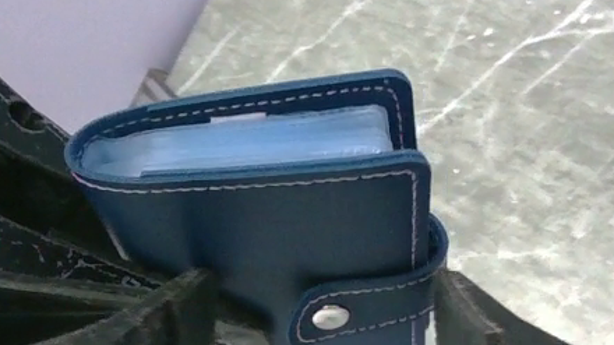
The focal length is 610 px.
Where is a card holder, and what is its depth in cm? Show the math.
Location: (314, 232)
Edges: (140, 262), (435, 220)
Size in pixels = √((435 - 140)² + (262 - 220)²) = 298 px
Actual size ≈ 6.9 cm
Depth = focal length · actual size / size in pixels = 610 · 6.9 / 298 = 14.1 cm
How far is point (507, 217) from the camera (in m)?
0.409
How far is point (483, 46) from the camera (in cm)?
43.5
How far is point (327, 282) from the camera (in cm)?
14.5
